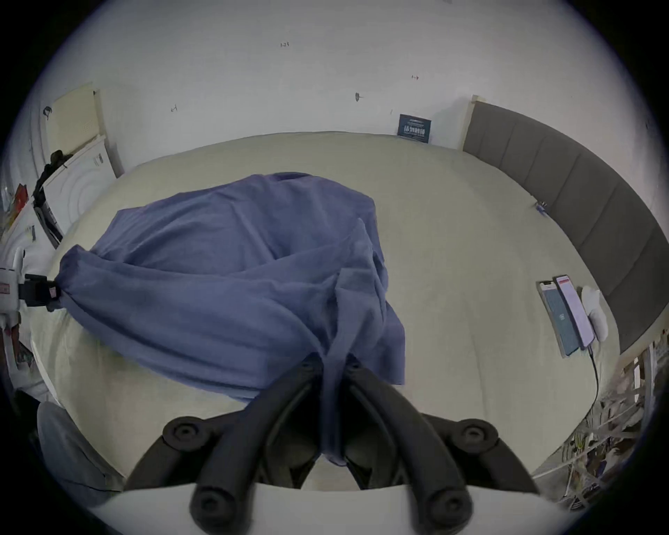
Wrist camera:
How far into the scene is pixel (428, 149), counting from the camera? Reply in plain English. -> The estimated depth of pixel (428, 149) from the camera is 0.667m.
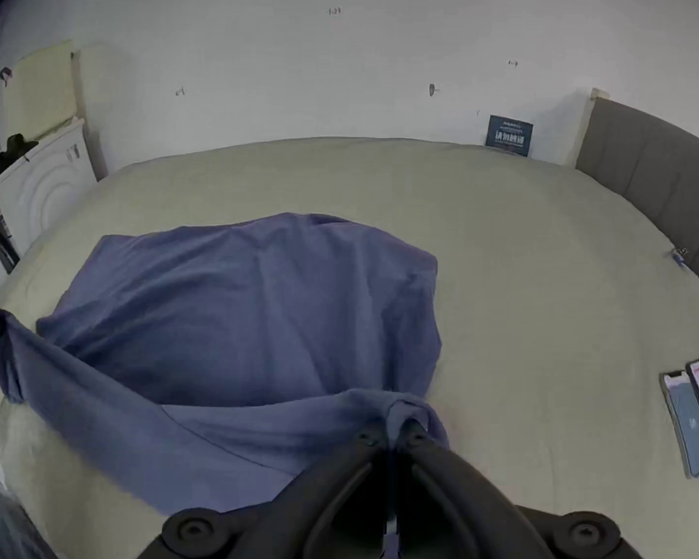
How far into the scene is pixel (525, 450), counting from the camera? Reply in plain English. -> The estimated depth of pixel (525, 450) from the camera is 0.163m.
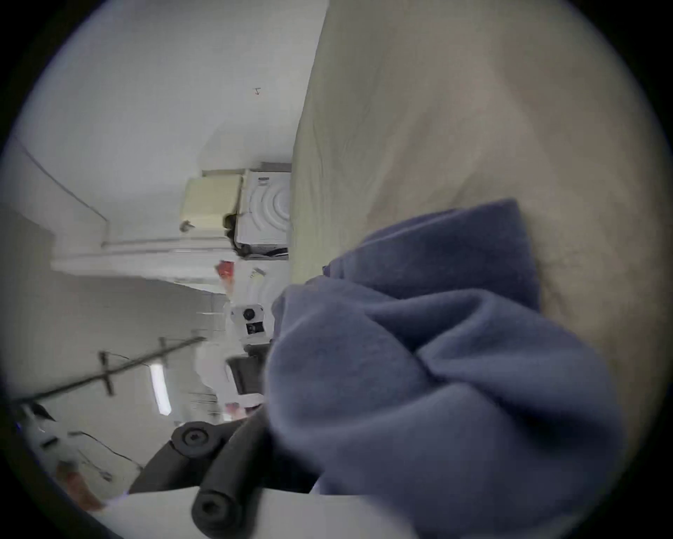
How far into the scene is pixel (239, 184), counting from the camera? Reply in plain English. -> The estimated depth of pixel (239, 184) from the camera is 1.298m.
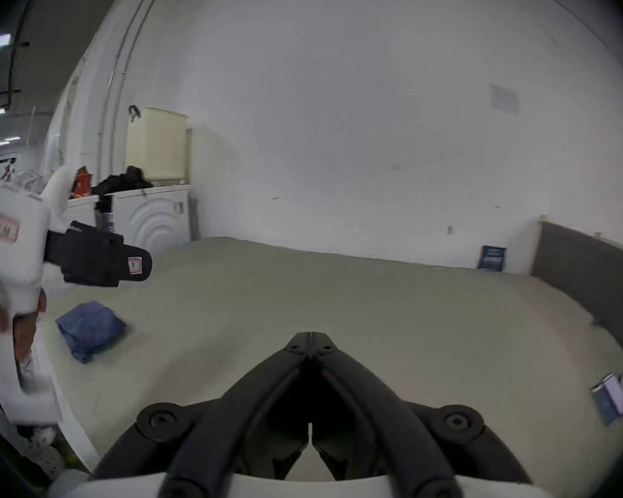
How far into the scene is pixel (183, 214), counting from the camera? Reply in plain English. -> The estimated depth of pixel (183, 214) from the camera is 1.302m.
